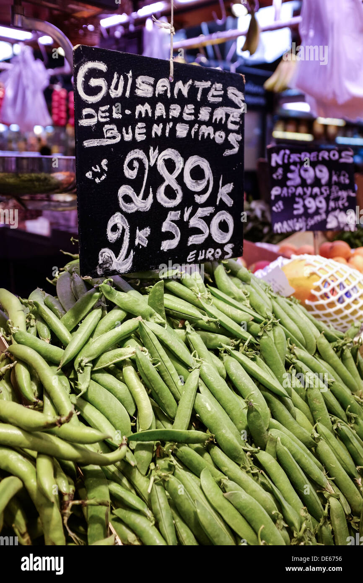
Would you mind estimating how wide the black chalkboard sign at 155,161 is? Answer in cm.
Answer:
22.8
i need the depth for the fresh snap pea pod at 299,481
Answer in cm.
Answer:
63.3
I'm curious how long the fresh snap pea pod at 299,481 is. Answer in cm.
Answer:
8.7
